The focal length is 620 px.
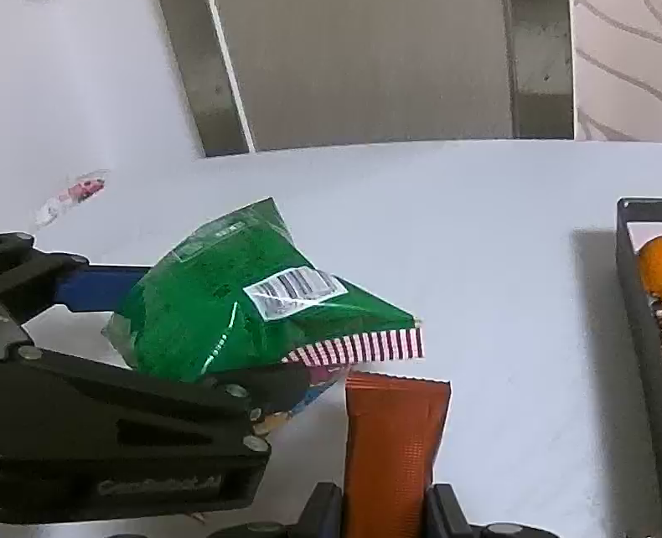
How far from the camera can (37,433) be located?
129mm

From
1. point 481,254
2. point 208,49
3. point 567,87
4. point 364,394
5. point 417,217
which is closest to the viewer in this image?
point 364,394

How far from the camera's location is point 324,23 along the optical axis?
1.839 ft

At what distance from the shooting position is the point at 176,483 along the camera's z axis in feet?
0.477

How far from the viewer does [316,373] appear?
21.6cm

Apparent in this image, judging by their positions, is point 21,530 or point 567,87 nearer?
point 21,530

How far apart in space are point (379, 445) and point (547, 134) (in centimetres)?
46.2

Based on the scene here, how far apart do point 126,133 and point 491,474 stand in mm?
665

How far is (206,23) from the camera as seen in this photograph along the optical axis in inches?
23.13

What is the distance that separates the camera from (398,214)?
422mm

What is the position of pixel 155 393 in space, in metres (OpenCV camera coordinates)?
(-0.046, 0.031, 0.158)

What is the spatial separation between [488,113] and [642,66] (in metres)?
0.160

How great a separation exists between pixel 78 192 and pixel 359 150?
281 millimetres

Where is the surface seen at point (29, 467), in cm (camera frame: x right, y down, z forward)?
(-6.7, 4.1, 12.2)

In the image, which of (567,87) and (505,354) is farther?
(567,87)

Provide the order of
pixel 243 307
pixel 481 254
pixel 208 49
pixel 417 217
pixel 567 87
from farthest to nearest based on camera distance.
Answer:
1. pixel 208 49
2. pixel 567 87
3. pixel 417 217
4. pixel 481 254
5. pixel 243 307

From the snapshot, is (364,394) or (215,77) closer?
(364,394)

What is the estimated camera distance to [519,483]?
9.05 inches

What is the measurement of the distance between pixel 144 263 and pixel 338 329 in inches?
10.66

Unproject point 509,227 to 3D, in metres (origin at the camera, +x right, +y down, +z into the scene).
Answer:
(0.110, -0.027, 0.382)

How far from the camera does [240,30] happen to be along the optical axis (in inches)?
23.21

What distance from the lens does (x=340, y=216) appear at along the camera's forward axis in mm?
434

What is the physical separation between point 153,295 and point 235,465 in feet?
0.300
